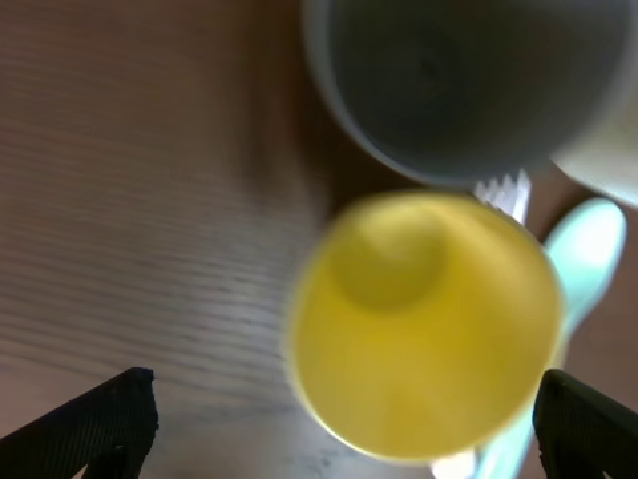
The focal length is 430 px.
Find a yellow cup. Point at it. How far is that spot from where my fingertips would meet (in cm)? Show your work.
Where the fingertips would meet: pixel (334, 393), depth ≈ 9.5 cm
Yellow cup: pixel (425, 312), depth ≈ 18.9 cm
Ahead = object depth - fingertip depth = 18.9 - 9.5 = 9.4 cm
Right of the fingertips ≈ 3.9 cm
Down from the fingertips ≈ -0.2 cm
Total distance = √(ahead² + right² + down²) = √(9.4² + 3.9² + (-0.2)²) = 10.2 cm
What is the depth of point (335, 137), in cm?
18.4
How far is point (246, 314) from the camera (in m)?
0.20
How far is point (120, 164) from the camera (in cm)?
18.2
